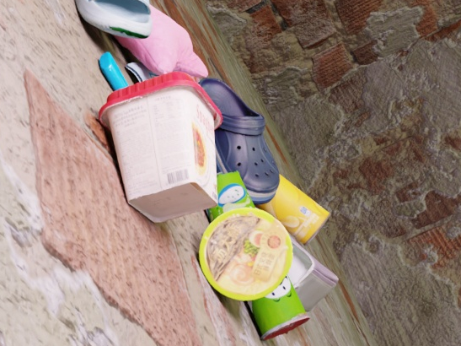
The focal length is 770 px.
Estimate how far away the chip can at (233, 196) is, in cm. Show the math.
Edge pixels: (217, 174), (291, 330)
Actual size across the view ≈ 24.2 cm
Size in the image = √((291 − 217)² + (330 − 174)²) = 173 px
Distance from the camera = focal length × actual size ÷ size in the image = 770 × 24.2 ÷ 173 = 107.7 cm
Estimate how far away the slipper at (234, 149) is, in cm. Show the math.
Edge pixels: (222, 81), (258, 204)
Actual size across the view ≈ 20.4 cm
Size in the image = √((258 − 222)² + (204 − 81)²) = 128 px
Distance from the camera = focal length × actual size ÷ size in the image = 770 × 20.4 ÷ 128 = 122.7 cm
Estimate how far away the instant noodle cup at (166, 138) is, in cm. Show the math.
Edge pixels: (161, 75), (161, 222)
Actual size across the view ≈ 15.5 cm
Size in the image = 222 − 75 = 147 px
Distance from the camera = focal length × actual size ÷ size in the image = 770 × 15.5 ÷ 147 = 81.2 cm
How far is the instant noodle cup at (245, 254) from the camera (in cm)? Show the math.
Edge pixels: (198, 251), (292, 251)
Actual size across the view ≈ 11.9 cm
Size in the image = 292 − 198 = 94 px
Distance from the camera = focal length × actual size ÷ size in the image = 770 × 11.9 ÷ 94 = 97.5 cm
